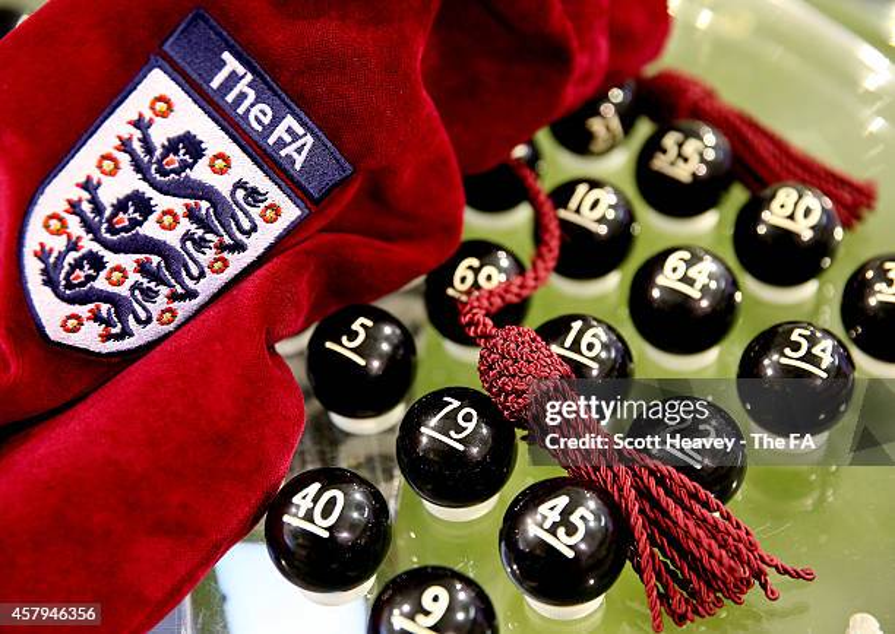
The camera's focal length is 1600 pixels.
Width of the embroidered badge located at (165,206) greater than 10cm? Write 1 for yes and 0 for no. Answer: 0
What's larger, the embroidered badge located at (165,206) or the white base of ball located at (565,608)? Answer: embroidered badge
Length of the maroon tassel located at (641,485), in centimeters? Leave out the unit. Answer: 17.3
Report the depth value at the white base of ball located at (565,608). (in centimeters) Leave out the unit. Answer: 58.1
